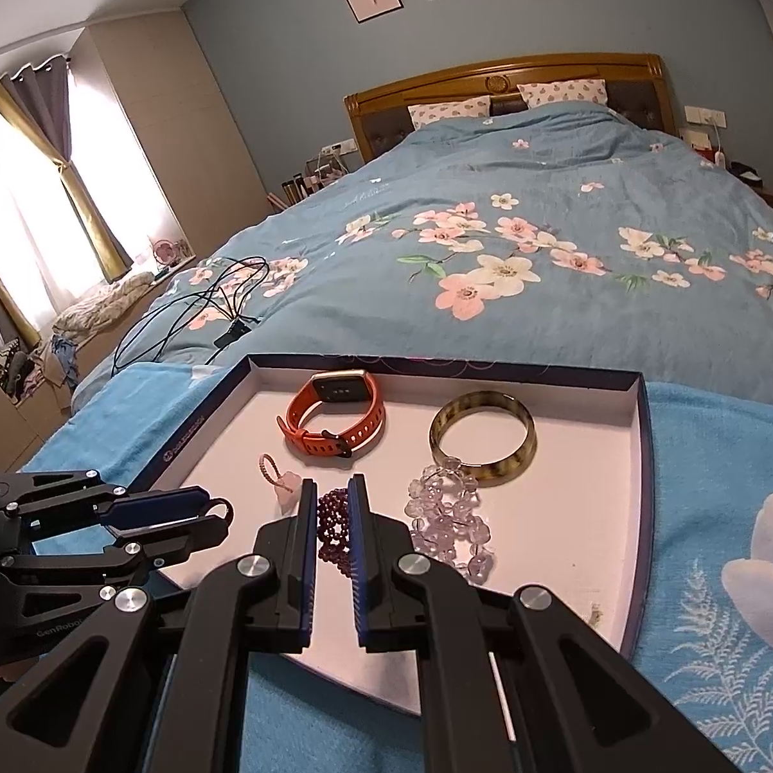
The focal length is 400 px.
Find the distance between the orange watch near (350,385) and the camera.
0.272 metres
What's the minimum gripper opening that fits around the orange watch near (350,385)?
0.068 metres
